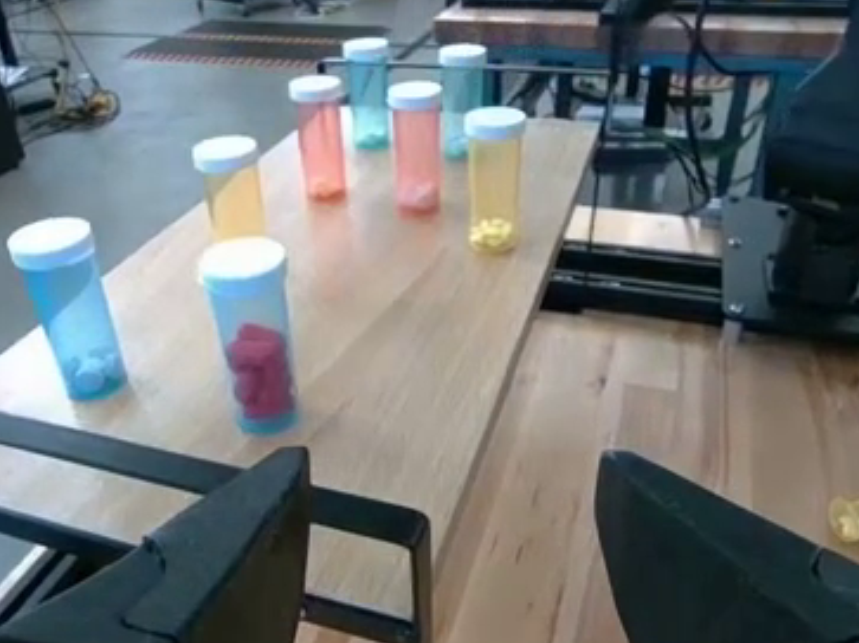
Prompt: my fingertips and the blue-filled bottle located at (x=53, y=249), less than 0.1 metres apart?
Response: No.

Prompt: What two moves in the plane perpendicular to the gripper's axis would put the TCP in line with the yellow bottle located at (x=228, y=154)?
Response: Left by 0.079 metres; up by 0.025 metres.

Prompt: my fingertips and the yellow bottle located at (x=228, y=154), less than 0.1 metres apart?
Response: No.

